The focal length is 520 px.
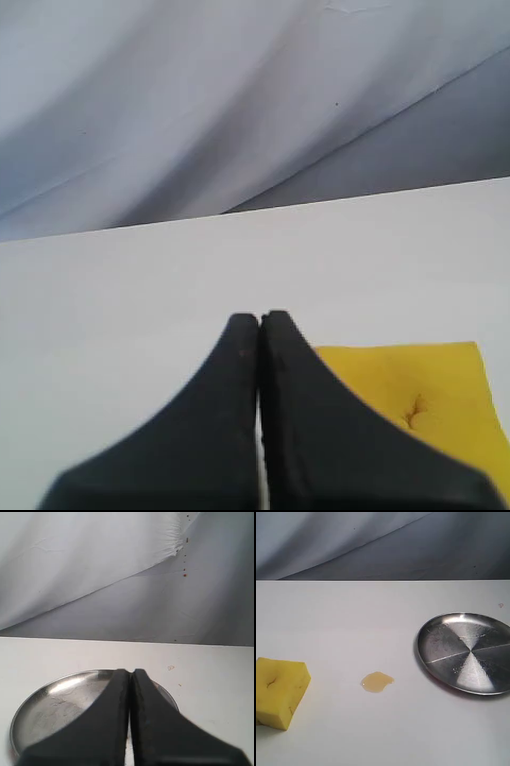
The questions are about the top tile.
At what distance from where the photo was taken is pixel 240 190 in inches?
38.98

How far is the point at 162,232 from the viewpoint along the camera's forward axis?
1.934ft

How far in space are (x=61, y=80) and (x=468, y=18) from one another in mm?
666

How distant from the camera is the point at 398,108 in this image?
0.95m

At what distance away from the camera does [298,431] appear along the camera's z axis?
70mm

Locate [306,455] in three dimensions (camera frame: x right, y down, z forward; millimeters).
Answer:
(6, 23, 63)

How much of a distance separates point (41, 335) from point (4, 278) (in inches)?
4.58

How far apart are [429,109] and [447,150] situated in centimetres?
9.6

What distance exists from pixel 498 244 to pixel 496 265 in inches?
1.35

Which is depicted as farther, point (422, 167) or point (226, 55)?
point (422, 167)

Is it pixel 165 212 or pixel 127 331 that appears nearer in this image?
pixel 127 331

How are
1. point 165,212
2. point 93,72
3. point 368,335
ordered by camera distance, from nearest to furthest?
point 368,335, point 93,72, point 165,212

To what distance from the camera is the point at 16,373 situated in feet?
1.40

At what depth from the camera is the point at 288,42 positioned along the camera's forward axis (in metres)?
0.84

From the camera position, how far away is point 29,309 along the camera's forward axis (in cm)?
49.7

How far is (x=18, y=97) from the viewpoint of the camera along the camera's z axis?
2.656 ft

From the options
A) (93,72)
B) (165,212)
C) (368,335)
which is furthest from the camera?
(165,212)

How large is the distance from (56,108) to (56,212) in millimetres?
189

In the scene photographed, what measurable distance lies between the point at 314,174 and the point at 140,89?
36.1 cm

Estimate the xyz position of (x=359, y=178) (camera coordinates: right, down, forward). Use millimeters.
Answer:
(206, -149, 1022)

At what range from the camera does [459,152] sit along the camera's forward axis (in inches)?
39.84

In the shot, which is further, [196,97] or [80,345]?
[196,97]

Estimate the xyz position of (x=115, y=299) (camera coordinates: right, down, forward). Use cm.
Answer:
(-13.2, 4.2, 49.7)
